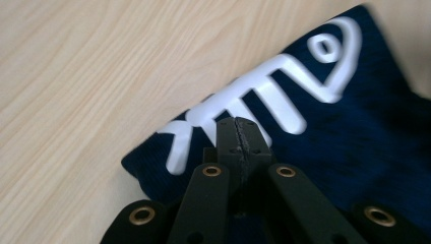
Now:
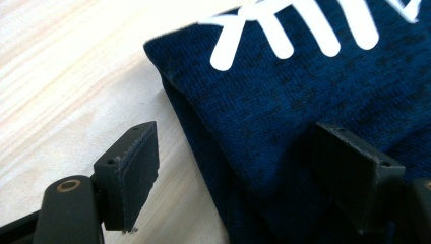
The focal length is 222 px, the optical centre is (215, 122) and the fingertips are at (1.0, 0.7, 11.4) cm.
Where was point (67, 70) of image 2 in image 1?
[63, 180]
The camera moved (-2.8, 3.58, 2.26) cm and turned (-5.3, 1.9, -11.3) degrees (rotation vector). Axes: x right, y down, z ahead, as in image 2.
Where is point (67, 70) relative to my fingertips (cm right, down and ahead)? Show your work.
Same point in image 1: (63, 180)
Lens distortion: small
Without the rotation = (63, 180) rotated by (5.3, -1.9, 11.3) degrees = (48, 128)
Shift in y = 128 - 70 = 58 px
Pixels from centre = 128 - 122 = 6 px
Depth = (focal length * move down - pixels from centre * move ahead) / shift = (222 * 3.58 - 6 * 2.26) / 58 = (794.76 - 13.56) / 58 = 781.2 / 58 = 13.5 cm
Right of the camera = (x - centre x) * depth / focal length = (67 - 215) * 13.5 / 222 = -9.0 cm
Down from the camera = (y - centre y) * depth / focal length = (70 - 122) * 13.5 / 222 = -3.2 cm
Offset = (right, down, depth) - fingertips = (-9.0, -3.2, 13.5) - (1.0, 0.7, 11.4) = (-10.0, -3.9, 2.1) cm
If I closed now, would that point be between the fingertips? no
